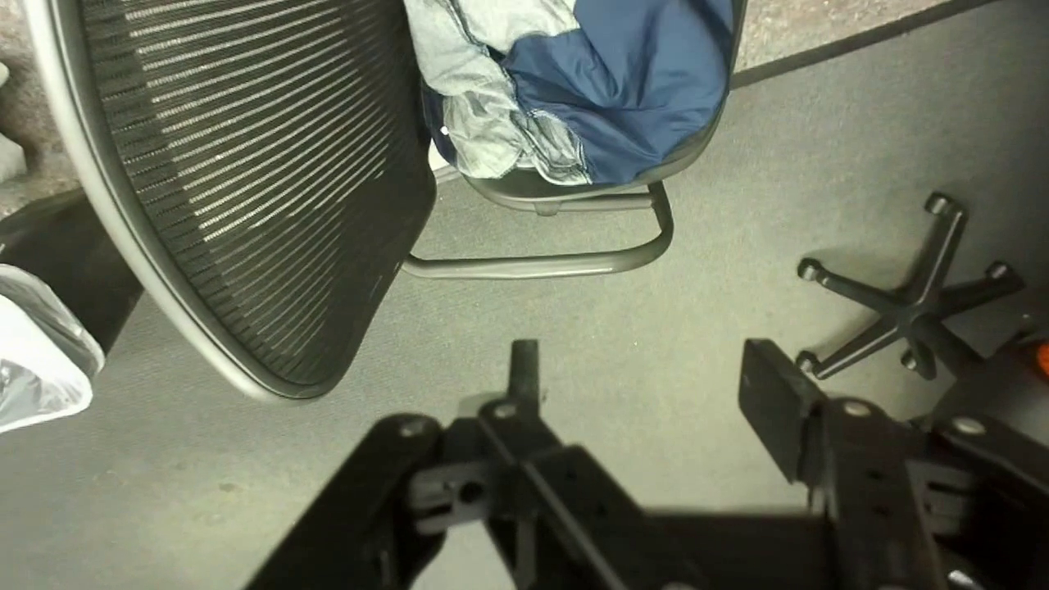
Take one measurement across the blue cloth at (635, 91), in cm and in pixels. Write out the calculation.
Physical size ≈ 26.4 cm
Edges: (515, 91), (725, 91)
Size in the image = 725 - 515 = 210 px
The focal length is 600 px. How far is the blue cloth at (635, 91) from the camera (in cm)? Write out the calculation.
Distance from the camera = focal length · physical size / size in the image = 600 · 26.4 / 210 = 75.4 cm
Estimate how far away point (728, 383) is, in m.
1.86
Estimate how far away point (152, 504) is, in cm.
202.4
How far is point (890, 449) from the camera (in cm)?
10.7
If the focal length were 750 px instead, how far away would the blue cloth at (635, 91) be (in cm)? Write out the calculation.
Distance from the camera = focal length · physical size / size in the image = 750 · 26.4 / 210 = 94.3 cm
